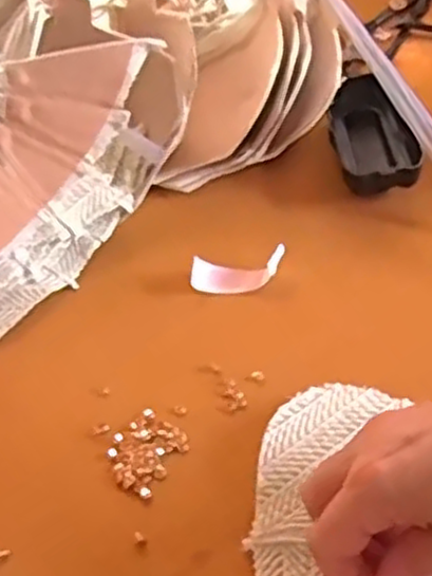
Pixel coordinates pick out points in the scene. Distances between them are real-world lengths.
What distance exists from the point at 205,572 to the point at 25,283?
0.720ft

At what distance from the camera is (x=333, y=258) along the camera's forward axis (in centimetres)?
45.8

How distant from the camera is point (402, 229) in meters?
0.469

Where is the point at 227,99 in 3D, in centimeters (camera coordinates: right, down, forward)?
(0.9, -13.2, 56.4)

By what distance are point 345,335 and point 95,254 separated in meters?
0.172

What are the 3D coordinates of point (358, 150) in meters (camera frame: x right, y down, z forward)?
(0.099, -0.094, 0.537)

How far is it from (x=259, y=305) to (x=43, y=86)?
7.09 inches

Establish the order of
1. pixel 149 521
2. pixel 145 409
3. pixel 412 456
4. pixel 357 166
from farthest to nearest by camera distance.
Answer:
pixel 357 166, pixel 145 409, pixel 149 521, pixel 412 456

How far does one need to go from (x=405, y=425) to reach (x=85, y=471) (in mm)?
177

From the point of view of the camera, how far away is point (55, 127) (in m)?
0.477

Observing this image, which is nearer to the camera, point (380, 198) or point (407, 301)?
point (407, 301)

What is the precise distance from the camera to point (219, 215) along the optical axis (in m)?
0.505

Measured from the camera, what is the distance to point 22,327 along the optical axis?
1.512ft

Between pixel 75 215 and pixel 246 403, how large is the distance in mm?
169

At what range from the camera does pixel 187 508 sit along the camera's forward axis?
362mm

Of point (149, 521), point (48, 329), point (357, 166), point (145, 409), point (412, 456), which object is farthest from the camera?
point (357, 166)

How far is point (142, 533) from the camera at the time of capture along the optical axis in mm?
353

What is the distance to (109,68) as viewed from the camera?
0.470m

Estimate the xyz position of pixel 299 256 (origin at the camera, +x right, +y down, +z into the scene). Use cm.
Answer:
(5.1, -1.9, 46.4)

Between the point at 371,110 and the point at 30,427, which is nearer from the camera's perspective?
the point at 30,427

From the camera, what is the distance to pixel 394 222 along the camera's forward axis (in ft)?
1.560

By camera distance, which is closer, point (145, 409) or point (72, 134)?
point (145, 409)

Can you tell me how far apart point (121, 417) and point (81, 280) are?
0.362 feet
